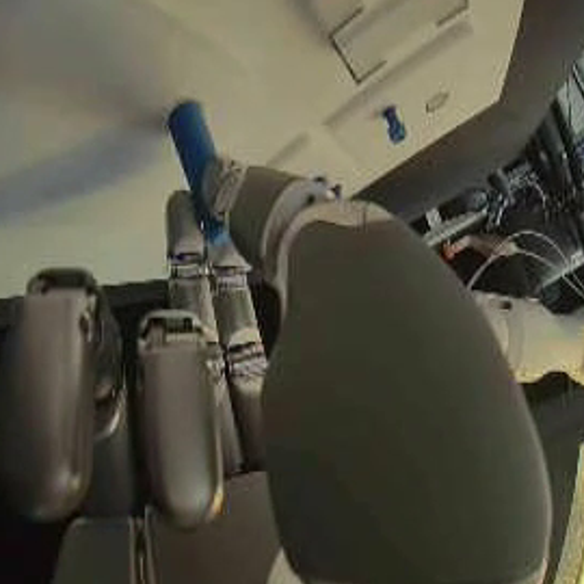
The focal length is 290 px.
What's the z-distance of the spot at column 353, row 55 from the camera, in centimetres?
about 11.6 cm

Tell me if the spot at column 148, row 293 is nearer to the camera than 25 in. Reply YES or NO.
YES

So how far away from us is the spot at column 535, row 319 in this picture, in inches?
about 15.7 in

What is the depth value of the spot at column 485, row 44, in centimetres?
about 15.8 cm

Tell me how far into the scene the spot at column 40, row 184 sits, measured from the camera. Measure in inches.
about 4.3 in

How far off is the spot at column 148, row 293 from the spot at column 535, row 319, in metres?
about 0.610 m

